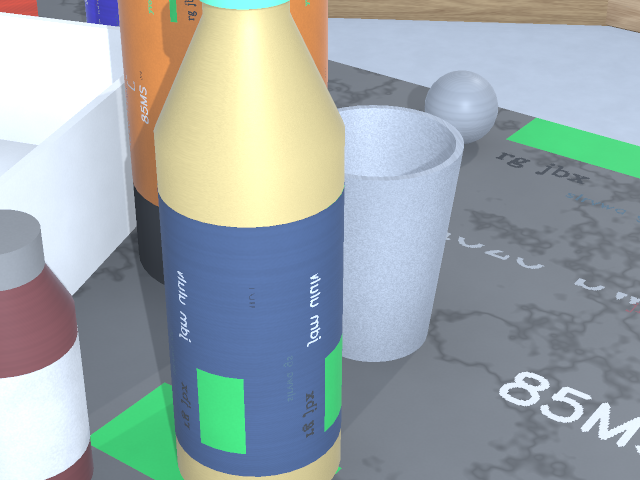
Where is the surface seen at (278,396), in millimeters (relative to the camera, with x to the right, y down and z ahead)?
(-14, 51, 401)

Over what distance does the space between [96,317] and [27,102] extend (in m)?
0.177

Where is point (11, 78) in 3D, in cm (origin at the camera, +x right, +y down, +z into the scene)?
(-16.3, -8.5, 65.0)

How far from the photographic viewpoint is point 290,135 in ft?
1.183

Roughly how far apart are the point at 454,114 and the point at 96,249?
209 millimetres

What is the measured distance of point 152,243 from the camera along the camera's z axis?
0.544m

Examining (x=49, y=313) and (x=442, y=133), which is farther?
(x=442, y=133)

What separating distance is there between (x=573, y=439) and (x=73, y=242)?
0.228m

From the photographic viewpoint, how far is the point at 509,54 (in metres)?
2.847

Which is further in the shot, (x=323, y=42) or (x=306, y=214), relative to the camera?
(x=323, y=42)

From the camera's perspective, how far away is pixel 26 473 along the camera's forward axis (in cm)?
41.1

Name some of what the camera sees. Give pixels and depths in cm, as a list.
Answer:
- ball [464, 103]: 64.9 cm

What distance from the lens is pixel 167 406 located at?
0.474 m

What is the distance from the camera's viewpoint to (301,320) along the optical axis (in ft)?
1.280

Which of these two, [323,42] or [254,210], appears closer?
[254,210]

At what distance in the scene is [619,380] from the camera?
48.9 centimetres

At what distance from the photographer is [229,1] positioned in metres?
0.348

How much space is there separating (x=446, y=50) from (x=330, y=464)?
98.68 inches
